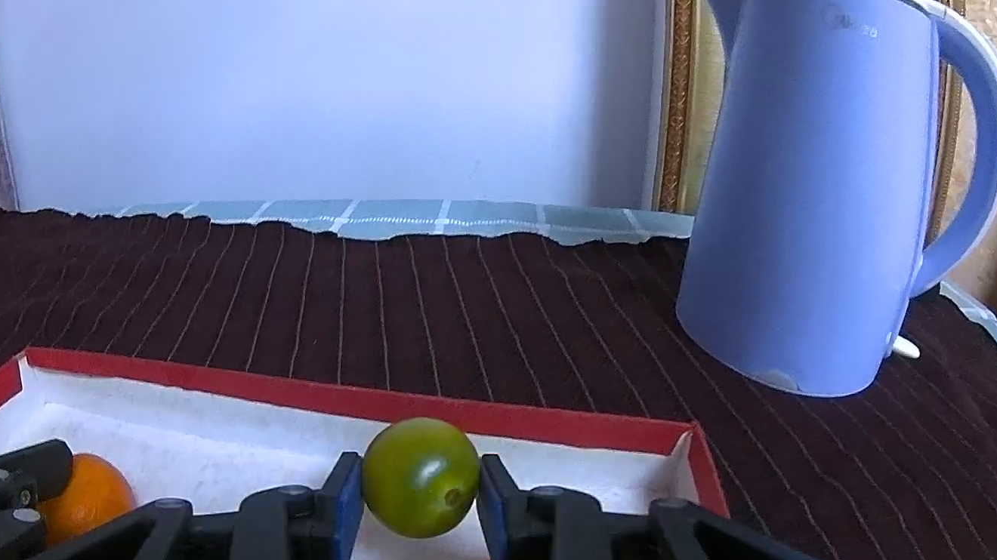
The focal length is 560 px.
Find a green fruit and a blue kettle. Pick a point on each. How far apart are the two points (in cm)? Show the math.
Green fruit: at (421, 467), depth: about 12.9 cm
Blue kettle: at (807, 266), depth: about 24.2 cm
Gap in the image plane: about 21.1 cm
Depth gap = 24.2 - 12.9 = 11.3 cm
Total distance = sqrt(gap in the image plane^2 + depth gap^2) = sqrt(21.1^2 + 11.3^2) = 23.9 cm
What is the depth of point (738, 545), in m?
0.07
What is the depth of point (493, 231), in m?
0.47
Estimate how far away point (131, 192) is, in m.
0.89
